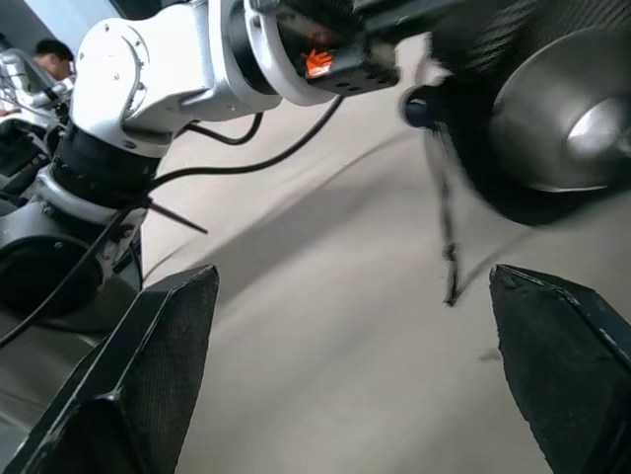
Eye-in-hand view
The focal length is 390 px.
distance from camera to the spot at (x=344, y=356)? 18.5 cm
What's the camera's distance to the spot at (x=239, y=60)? 17.8 cm
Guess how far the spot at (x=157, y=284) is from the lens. 8.0 cm
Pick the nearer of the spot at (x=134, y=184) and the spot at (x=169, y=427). The spot at (x=169, y=427)
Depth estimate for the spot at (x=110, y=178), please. 23.8 cm
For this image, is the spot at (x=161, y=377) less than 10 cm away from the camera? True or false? True
